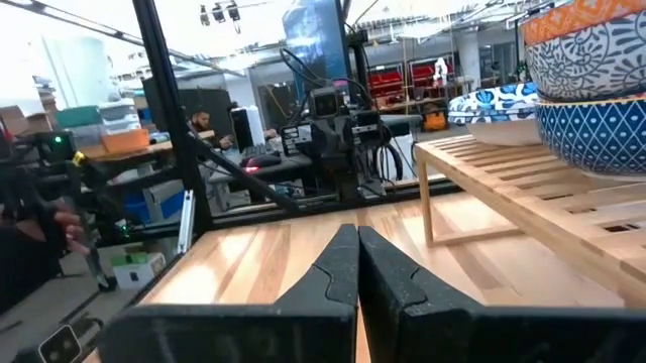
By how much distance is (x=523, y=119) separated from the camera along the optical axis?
1.113ft

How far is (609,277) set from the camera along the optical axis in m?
0.149

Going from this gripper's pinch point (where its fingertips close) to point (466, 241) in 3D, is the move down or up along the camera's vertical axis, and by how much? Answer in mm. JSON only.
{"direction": "down", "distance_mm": 76}

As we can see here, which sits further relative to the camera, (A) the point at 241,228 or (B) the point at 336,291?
(A) the point at 241,228

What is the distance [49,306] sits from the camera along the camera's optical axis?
2336 mm

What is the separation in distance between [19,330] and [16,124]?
1898 millimetres

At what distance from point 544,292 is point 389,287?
0.415 metres

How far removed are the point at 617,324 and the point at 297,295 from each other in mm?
46

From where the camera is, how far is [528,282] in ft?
1.332

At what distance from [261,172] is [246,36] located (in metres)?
4.115

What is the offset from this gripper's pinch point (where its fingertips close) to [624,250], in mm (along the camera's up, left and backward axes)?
(-13, -126, -40)

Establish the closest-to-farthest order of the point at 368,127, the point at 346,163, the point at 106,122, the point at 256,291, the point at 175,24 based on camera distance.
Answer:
the point at 256,291, the point at 368,127, the point at 346,163, the point at 106,122, the point at 175,24

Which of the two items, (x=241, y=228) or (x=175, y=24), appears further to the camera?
(x=175, y=24)

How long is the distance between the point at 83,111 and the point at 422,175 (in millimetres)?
2839

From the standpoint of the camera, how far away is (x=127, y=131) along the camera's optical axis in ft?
7.956

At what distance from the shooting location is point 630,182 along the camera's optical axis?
0.736 ft

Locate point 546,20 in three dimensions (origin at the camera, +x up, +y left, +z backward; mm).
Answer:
(104, -140, -207)

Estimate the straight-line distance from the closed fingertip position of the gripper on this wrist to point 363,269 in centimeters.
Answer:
2.5

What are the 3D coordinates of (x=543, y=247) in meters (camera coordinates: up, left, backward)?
(-0.095, -0.320, -0.480)

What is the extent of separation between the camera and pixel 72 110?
8.019ft

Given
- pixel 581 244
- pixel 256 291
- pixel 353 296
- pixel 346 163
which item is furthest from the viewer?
pixel 346 163

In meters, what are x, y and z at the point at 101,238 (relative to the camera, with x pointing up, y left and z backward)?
(-0.138, 0.564, -0.811)

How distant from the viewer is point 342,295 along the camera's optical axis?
62mm

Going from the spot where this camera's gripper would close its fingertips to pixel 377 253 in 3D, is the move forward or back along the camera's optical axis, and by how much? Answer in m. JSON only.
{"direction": "back", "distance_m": 0.027}

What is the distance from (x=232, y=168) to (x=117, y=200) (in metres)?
0.329

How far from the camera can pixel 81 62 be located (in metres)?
3.586

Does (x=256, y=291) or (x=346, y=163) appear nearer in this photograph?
(x=256, y=291)
